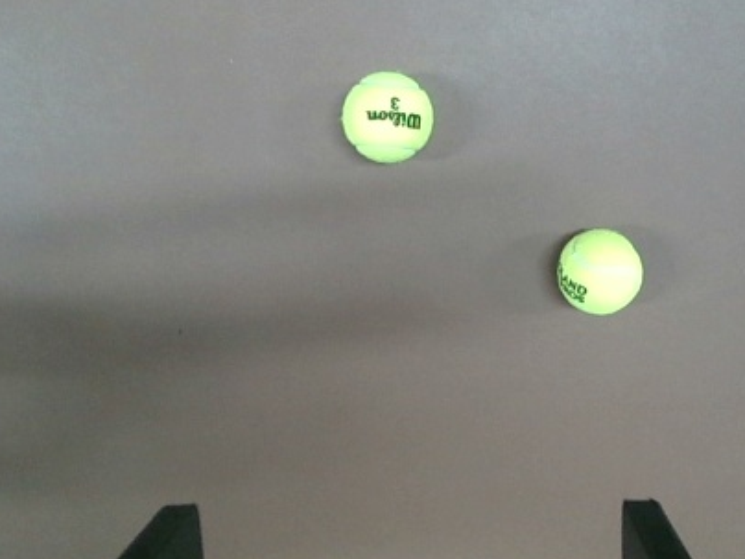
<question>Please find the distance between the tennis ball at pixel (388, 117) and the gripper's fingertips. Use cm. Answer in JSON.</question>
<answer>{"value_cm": 39.1}</answer>
